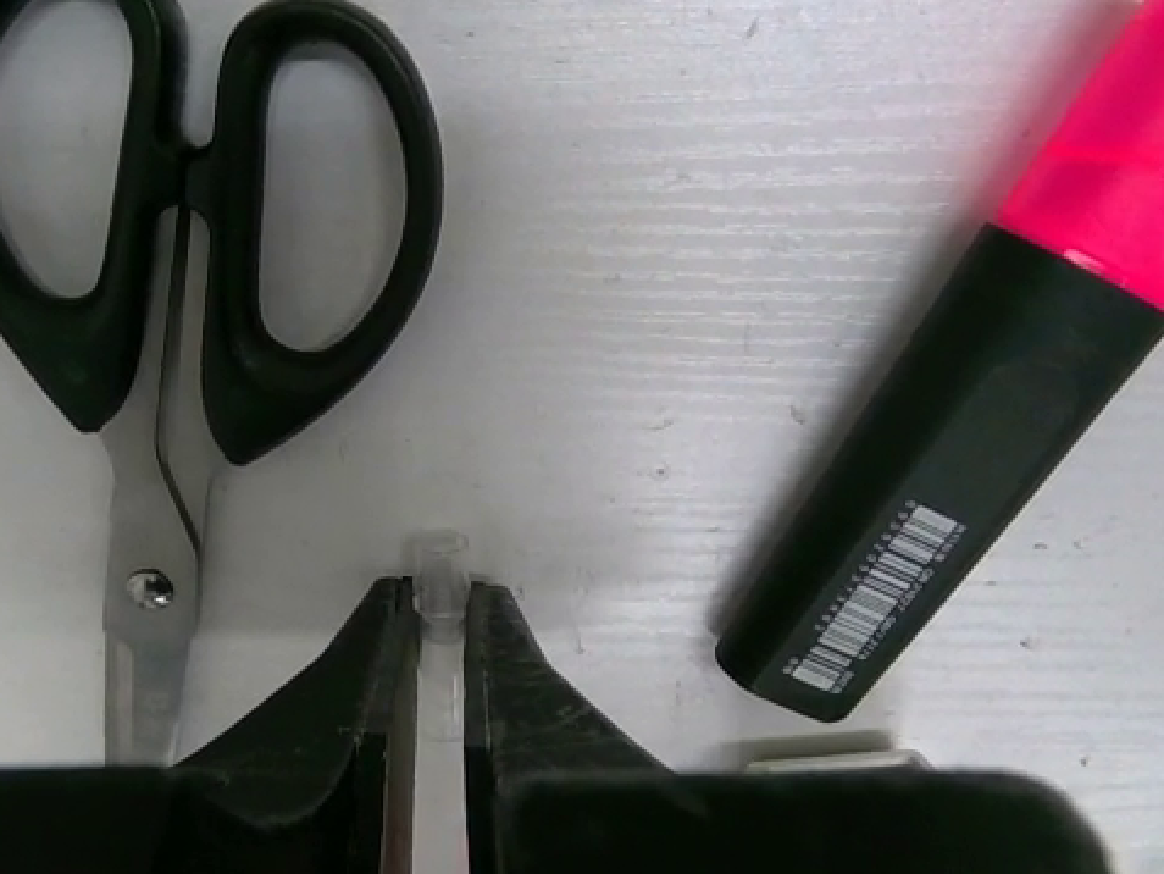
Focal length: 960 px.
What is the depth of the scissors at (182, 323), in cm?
13.3
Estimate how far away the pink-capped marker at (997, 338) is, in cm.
12.3
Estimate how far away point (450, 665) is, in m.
0.154
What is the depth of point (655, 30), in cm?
11.9
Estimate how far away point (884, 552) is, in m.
0.132
